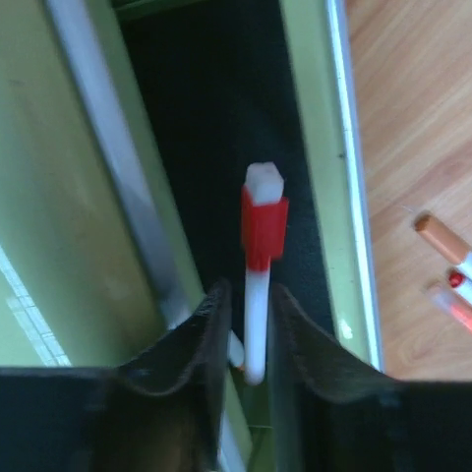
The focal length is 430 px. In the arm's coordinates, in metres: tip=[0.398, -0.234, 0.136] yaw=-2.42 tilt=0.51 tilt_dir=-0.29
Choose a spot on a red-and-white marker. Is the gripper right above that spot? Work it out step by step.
Red-and-white marker: pixel (264, 221)
Going straight down, the gripper lands at: (306, 182)
Gap right in the picture ≈ 0.007 m (as if seen from straight overhead; perspective puts the point's pixel left of the landing spot)
Gap up in the picture ≈ 0.032 m (as if seen from straight overhead; perspective puts the point's pixel below the landing spot)
Picture right, in the arm's axes = (cos(yaw), sin(yaw)) = (cos(-2.42), sin(-2.42)) = (-0.751, -0.661)
Picture up, in the arm's axes = (-sin(yaw), cos(yaw)) = (0.661, -0.751)
Move = gap right · picture right + gap up · picture up = 0.007 · (-0.751, -0.661) + 0.032 · (0.661, -0.751) = (0.016, -0.029) m
Target = tip + move = (0.398, -0.234) + (0.016, -0.029) = (0.414, -0.263) m
Distance to move = √(0.016² + (-0.029)²) = 0.033 m
Lined up (within 0.02 m)? 0.033 ≥ 0.02, so no
